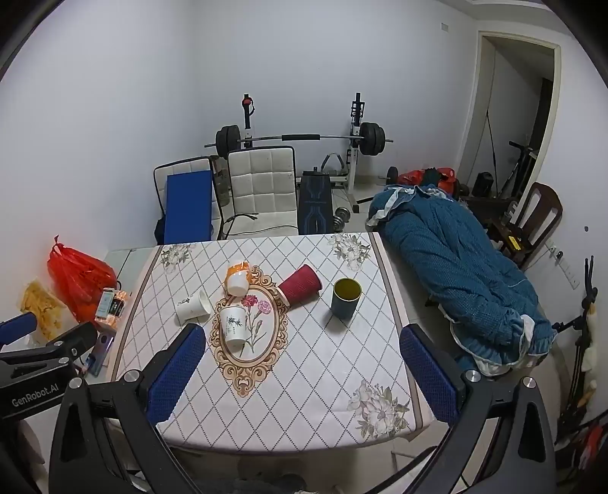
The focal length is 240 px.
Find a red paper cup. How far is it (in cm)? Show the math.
Position in the image: (303, 284)
Edge pixels: (283, 301), (316, 274)
Size in the image = sqrt((316 - 283)^2 + (301 - 274)^2) = 43 px
True size ≈ 11.8 cm
Depth = focal length * true size / size in the image = 240 * 11.8 / 43 = 65.9 cm
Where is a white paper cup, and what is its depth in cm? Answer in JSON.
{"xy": [197, 306], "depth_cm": 60.6}
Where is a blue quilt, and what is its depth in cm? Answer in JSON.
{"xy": [480, 288], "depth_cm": 103.8}
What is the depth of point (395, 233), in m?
1.687
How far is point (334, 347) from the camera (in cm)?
59.0
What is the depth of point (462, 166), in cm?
246.3
